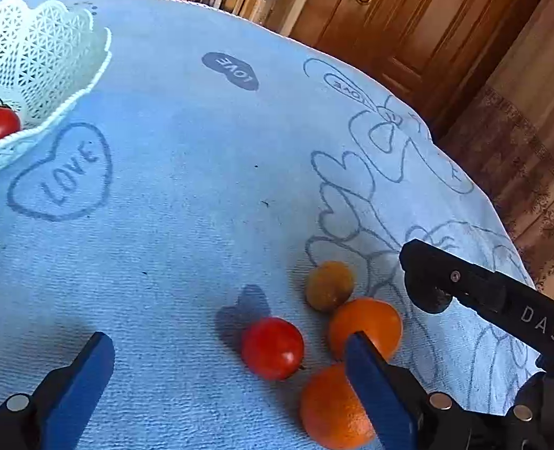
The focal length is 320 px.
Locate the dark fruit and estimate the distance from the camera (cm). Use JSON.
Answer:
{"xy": [429, 299], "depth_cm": 16.7}

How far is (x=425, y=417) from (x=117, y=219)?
0.156 meters

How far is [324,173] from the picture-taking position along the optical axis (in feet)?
0.857

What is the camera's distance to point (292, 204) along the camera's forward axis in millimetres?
219

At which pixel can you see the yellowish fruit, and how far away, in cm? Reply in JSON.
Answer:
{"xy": [330, 285], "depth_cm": 16.4}

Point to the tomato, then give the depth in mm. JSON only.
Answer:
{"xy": [272, 348], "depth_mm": 124}

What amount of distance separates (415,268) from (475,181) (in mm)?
1083

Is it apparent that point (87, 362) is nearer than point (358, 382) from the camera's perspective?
Yes

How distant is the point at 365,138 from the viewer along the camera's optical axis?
35.1 centimetres

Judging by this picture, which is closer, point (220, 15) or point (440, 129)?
point (220, 15)

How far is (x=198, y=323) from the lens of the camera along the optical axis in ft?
0.446

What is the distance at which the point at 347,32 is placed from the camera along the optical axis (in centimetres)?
119.5

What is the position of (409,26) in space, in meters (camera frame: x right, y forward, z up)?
(0.596, 1.111, 0.845)

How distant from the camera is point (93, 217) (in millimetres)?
144

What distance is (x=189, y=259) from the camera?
0.510ft

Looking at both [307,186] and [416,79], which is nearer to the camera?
[307,186]

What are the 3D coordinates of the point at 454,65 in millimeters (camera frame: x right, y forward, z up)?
(811, 1151, 711)

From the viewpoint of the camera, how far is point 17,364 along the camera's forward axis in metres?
0.084

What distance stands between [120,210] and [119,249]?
2.5cm

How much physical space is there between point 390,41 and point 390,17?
114mm

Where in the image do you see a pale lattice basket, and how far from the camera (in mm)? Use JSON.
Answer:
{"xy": [46, 42], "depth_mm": 171}
